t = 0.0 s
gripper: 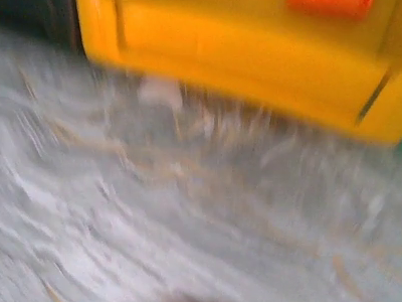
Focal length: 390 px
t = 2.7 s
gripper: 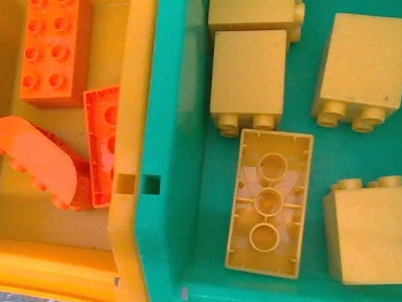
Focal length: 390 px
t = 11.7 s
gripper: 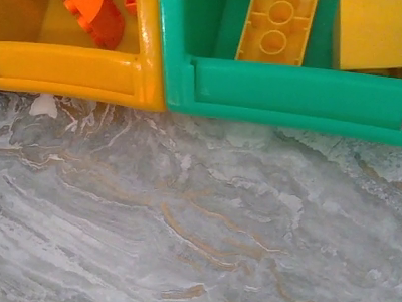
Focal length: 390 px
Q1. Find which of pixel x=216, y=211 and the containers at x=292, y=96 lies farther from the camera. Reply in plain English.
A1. Between pixel x=216, y=211 and the containers at x=292, y=96, the object deeper in the scene is pixel x=216, y=211.

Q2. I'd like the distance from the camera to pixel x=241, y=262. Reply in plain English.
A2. Looking through the camera, pixel x=241, y=262 is about 0.203m away.

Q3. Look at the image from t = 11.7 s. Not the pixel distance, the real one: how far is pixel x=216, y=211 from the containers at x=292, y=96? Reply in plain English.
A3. Going straight from pixel x=216, y=211 to the containers at x=292, y=96 covers 0.073m.

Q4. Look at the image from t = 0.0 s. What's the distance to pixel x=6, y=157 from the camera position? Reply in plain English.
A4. In camera coordinates, pixel x=6, y=157 has a depth of 0.188m.

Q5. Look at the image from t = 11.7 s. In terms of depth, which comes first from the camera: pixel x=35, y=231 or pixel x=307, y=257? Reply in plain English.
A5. Out of pixel x=35, y=231 and pixel x=307, y=257, closest to the camera is pixel x=307, y=257.

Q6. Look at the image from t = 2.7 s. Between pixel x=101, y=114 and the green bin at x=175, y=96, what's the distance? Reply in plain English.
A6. Measured point to point, pixel x=101, y=114 and the green bin at x=175, y=96 are 0.086m apart.

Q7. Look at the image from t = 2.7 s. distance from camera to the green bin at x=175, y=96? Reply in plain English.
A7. The image puts the green bin at x=175, y=96 at a depth of 0.137m.

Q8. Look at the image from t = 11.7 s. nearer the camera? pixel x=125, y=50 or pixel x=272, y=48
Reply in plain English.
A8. Comparing how far pixel x=125, y=50 and pixel x=272, y=48 are from the camera, the nearer is pixel x=272, y=48.

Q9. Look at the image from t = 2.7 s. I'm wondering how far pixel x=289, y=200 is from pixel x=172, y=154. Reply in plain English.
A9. The distance from pixel x=172, y=154 to pixel x=289, y=200 is 0.069m.

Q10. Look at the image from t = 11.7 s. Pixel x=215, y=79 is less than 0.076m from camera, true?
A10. No

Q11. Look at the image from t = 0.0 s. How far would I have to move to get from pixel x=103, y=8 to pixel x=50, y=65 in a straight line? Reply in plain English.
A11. The 3D distance between pixel x=103, y=8 and pixel x=50, y=65 comes to 0.066m.

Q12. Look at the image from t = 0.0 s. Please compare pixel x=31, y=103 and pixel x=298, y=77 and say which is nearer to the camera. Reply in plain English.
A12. Of pixel x=298, y=77 and pixel x=31, y=103, the one nearer the lens is pixel x=298, y=77.

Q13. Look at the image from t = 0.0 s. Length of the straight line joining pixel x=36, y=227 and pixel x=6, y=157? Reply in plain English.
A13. The actual distance between pixel x=36, y=227 and pixel x=6, y=157 is close to 0.039m.

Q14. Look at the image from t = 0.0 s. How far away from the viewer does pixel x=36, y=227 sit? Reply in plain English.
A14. The range from the camera to pixel x=36, y=227 is 0.184m.

